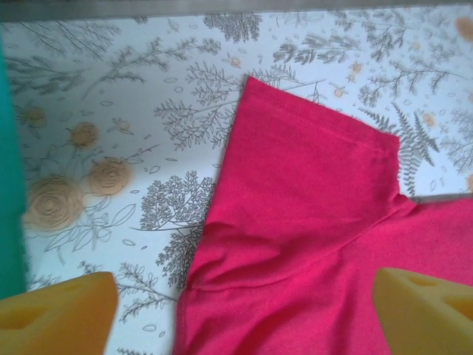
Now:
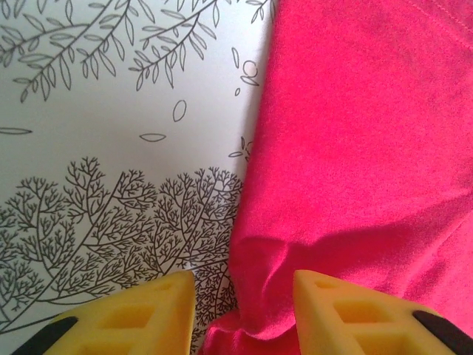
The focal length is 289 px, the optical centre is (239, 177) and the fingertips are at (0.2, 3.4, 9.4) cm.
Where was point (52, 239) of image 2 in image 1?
[177, 198]
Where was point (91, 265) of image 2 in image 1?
[189, 211]
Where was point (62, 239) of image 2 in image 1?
[180, 199]
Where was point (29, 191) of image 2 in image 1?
[172, 180]
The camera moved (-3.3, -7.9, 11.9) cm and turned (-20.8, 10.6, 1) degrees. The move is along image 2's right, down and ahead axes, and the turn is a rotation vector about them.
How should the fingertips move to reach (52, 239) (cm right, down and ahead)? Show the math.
Match in image 1: (177, 198)
Lens distortion: small
Corrected for the turn = (177, 198) rotated by (20.8, -10.6, -1) degrees = (113, 90)
Parallax in y = 90 - 239 = -149 px
Pixels from centre = 90 - 177 = -87 px
Depth = (focal length × move down - pixels from centre × move ahead) / parallax = (289 × (-7.9) - (-87) × 11.9) / (-149) = (-2283.1 - (-1035.3)) / (-149) = -1247.8 / (-149) = 8.4 cm
Right of the camera = (x - centre x) × depth / focal length = (52 - 239) × 8.4 / 289 = -5.4 cm
Down from the camera = (y - centre y) × depth / focal length = (239 - 177) × 8.4 / 289 = 1.8 cm
From the fingertips = (right, down, depth) - fingertips = (-5.4, 1.8, 8.4) - (0.2, 3.4, 9.4) = (-5.6, -1.6, -1.0) cm
Would the fingertips close on that exact spot? no
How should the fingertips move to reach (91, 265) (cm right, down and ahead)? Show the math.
Match in image 1: (189, 211)
Lens distortion: small
Corrected for the turn = (189, 211) rotated by (20.8, -10.6, -1) degrees = (129, 105)
Parallax in y = 105 - 265 = -160 px
Pixels from centre = 105 - 177 = -72 px
Depth = (focal length × move down - pixels from centre × move ahead) / parallax = (289 × (-7.9) - (-72) × 11.9) / (-160) = (-2283.1 - (-856.8)) / (-160) = -1426.3 / (-160) = 8.9 cm
Right of the camera = (x - centre x) × depth / focal length = (91 - 239) × 8.9 / 289 = -4.6 cm
Down from the camera = (y - centre y) × depth / focal length = (265 - 177) × 8.9 / 289 = 2.7 cm
From the fingertips = (right, down, depth) - fingertips = (-4.6, 2.7, 8.9) - (0.2, 3.4, 9.4) = (-4.8, -0.7, -0.5) cm
Would the fingertips close on that exact spot? maybe
